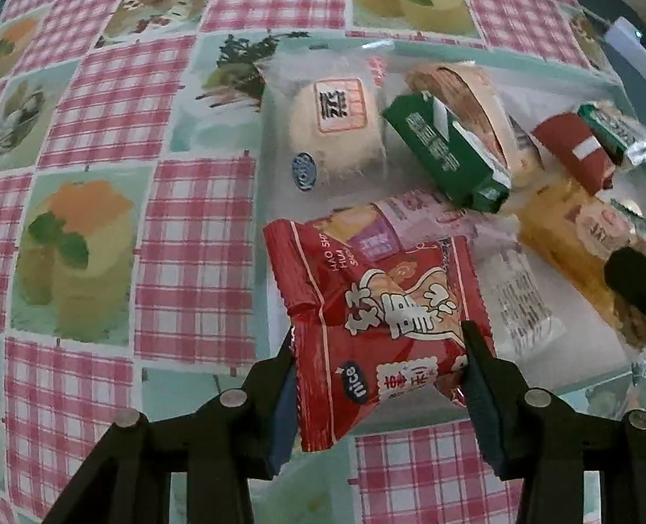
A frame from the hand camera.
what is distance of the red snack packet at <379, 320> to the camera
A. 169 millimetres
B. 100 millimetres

B

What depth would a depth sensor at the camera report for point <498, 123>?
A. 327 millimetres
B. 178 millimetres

B

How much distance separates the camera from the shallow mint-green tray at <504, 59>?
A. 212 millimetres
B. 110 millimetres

A

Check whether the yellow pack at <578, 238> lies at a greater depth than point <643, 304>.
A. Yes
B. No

A

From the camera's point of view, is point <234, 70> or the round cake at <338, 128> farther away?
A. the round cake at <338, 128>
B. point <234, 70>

B

